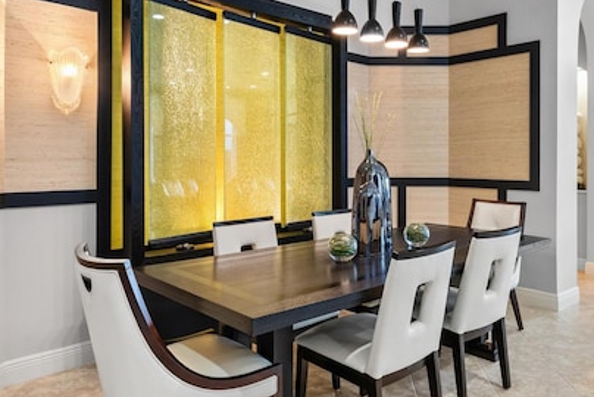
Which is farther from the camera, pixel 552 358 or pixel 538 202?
pixel 538 202

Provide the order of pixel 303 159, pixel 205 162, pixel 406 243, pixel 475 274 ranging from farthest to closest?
pixel 303 159 > pixel 205 162 > pixel 406 243 > pixel 475 274

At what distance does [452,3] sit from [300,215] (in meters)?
2.66

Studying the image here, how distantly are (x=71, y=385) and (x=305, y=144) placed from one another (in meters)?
2.39

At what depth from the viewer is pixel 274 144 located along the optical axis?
4026 millimetres

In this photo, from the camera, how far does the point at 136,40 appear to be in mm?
3052

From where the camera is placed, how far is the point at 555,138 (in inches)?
156

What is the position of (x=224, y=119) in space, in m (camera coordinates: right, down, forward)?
(-0.53, -0.59, 3.67)

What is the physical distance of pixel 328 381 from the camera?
291cm

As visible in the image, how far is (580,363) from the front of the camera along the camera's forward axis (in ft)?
9.88

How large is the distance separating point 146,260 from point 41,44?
4.71ft

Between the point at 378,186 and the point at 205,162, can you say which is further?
the point at 205,162

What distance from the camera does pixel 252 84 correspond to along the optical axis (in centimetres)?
382

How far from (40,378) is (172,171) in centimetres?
143

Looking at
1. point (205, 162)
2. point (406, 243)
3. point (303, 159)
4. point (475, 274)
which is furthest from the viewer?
point (303, 159)

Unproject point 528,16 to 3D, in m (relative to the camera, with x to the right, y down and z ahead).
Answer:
(2.05, -1.61, 4.06)

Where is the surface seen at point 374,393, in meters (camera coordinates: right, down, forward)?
(0.32, 0.78, 2.01)

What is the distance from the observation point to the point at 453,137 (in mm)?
4794

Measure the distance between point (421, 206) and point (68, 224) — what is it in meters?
3.21

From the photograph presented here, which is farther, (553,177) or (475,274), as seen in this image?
(553,177)

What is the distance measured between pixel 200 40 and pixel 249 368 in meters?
2.37

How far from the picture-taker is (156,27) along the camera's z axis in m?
3.22

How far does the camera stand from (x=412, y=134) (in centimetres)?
488
